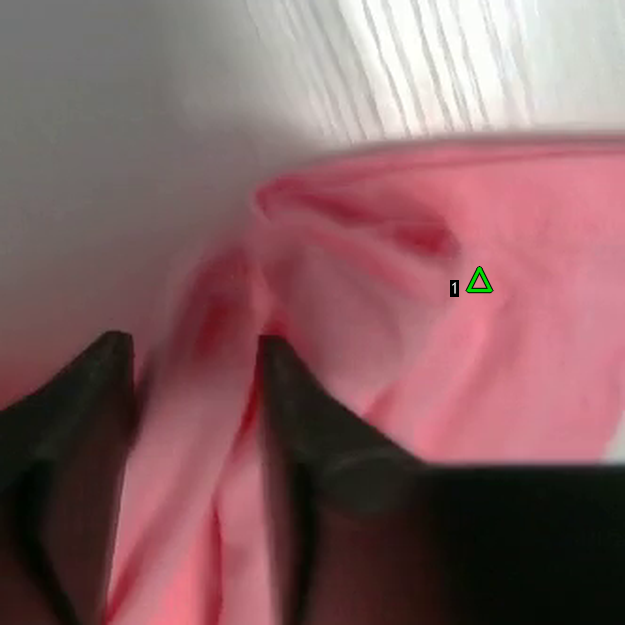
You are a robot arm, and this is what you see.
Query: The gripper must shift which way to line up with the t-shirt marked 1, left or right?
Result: right
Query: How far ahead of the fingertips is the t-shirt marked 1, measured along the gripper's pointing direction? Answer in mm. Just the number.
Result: 26
